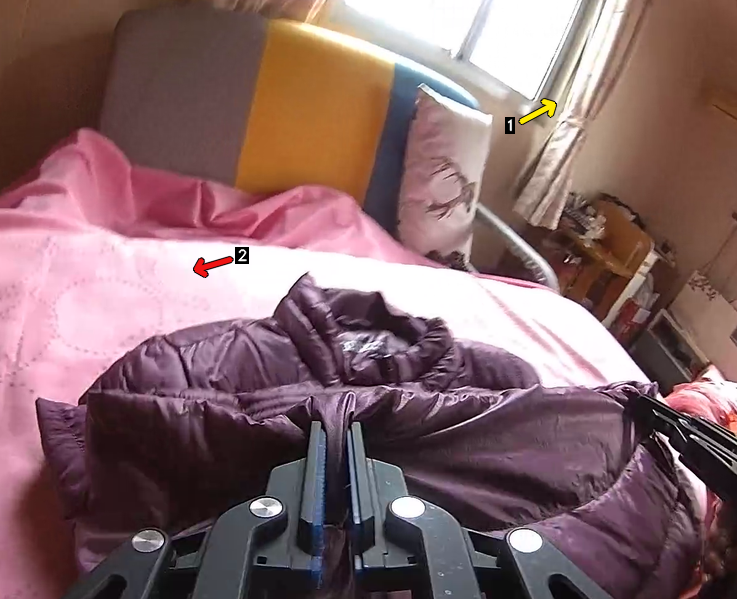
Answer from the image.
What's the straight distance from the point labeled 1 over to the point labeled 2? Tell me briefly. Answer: approx 73.9 in
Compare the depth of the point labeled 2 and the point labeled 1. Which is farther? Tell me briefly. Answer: Probably the point labeled 1.
